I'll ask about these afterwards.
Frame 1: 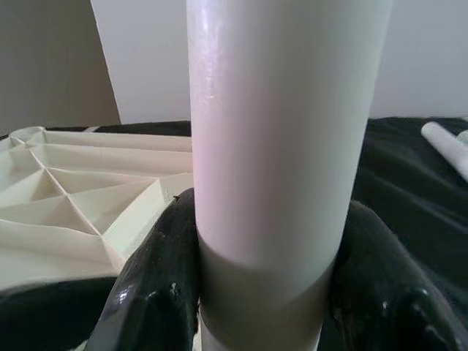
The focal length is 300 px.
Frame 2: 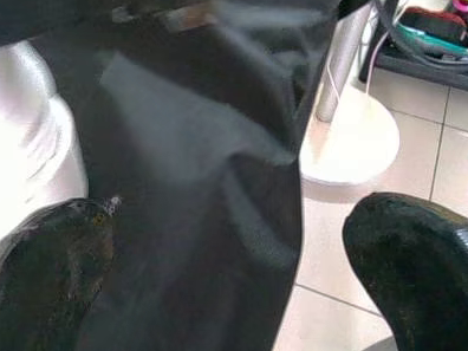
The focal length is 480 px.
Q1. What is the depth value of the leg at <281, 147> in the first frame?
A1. Somewhere near 0.054 metres.

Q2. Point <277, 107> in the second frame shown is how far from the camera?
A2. Depth: 0.224 metres.

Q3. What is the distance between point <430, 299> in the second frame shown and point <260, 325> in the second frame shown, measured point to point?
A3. roughly 0.123 metres

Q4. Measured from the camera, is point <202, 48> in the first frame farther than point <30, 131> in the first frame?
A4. no

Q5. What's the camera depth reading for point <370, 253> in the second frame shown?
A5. Somewhere near 0.094 metres.

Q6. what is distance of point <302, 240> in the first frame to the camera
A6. Roughly 0.058 metres from the viewpoint.

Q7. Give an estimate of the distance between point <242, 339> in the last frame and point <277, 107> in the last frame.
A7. It's about 0.105 metres.

